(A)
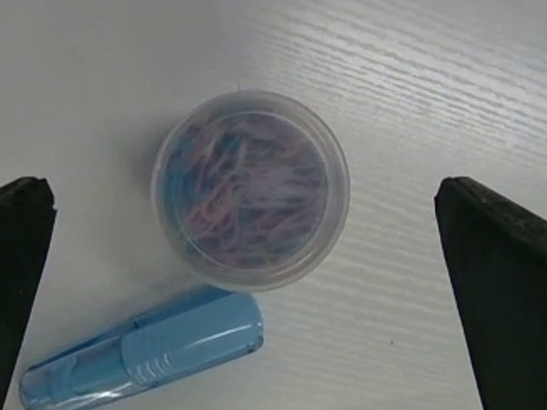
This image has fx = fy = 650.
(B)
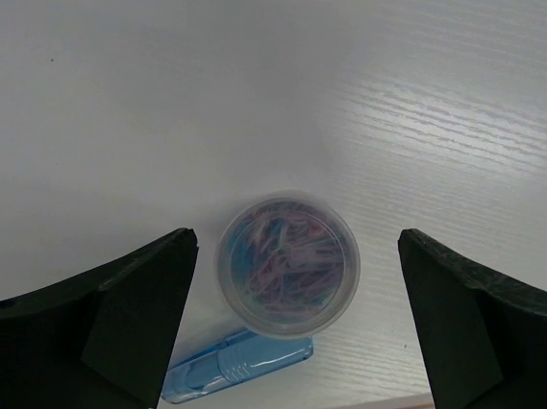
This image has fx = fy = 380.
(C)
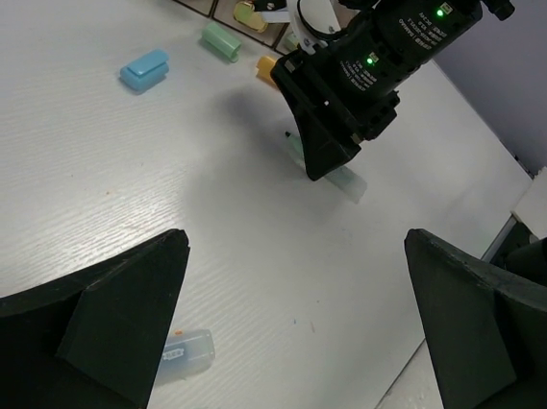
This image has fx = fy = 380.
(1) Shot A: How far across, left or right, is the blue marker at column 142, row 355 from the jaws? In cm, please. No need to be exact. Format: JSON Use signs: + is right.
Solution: {"right_cm": -4}
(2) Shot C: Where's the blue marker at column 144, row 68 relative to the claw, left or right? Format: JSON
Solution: {"value": "left"}
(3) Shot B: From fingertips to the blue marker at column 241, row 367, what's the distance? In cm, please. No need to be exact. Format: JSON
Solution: {"value_cm": 9}
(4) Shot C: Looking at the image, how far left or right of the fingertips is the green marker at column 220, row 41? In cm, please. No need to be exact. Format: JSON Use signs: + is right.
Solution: {"right_cm": -9}
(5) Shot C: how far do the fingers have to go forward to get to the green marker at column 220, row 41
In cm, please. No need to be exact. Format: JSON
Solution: {"value_cm": 29}
